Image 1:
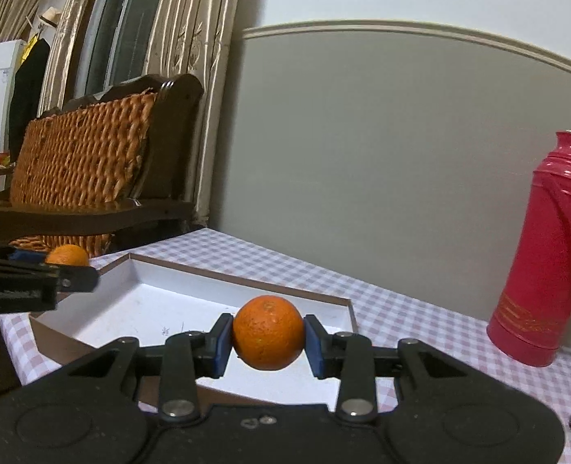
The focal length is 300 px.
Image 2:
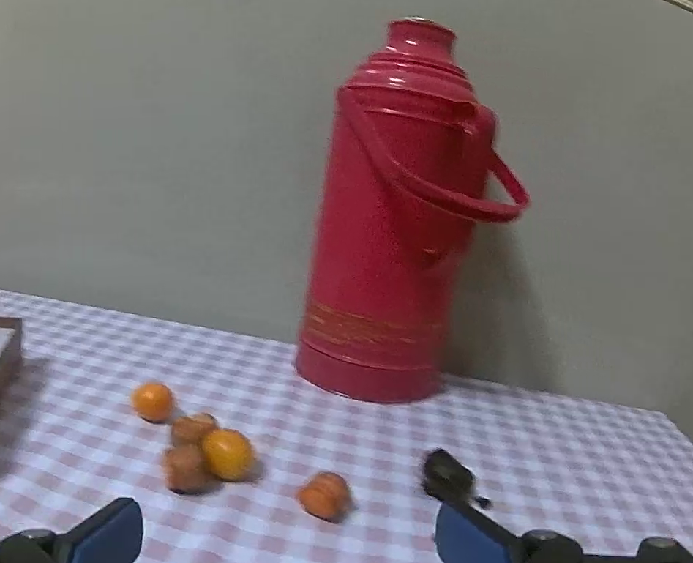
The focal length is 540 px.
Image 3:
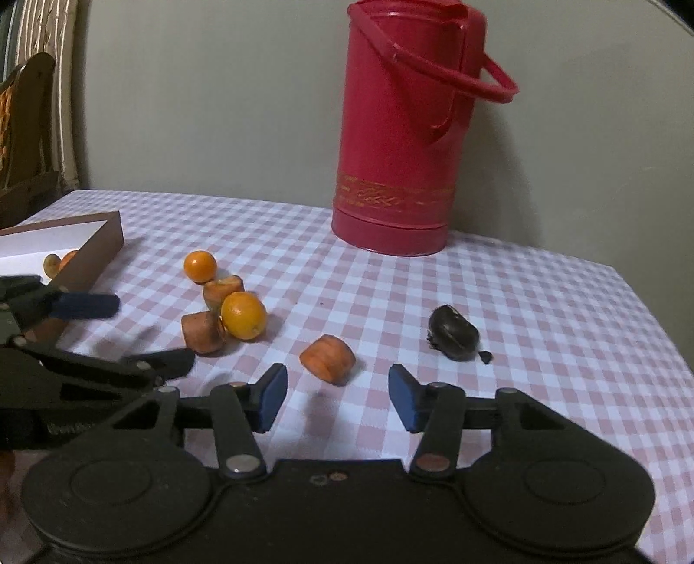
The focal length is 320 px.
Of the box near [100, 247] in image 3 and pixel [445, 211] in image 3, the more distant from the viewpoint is pixel [445, 211] in image 3.
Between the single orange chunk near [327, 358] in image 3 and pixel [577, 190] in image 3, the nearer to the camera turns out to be the single orange chunk near [327, 358] in image 3.
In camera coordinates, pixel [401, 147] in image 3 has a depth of thirty centimetres.
